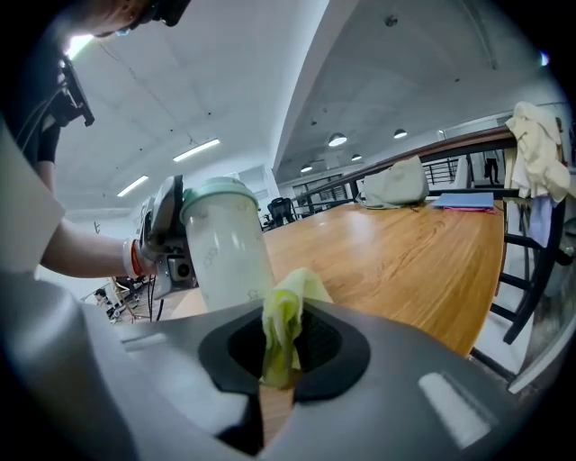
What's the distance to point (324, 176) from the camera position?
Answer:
559 cm
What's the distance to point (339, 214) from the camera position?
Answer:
74 cm
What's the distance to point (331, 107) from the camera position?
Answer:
294 cm
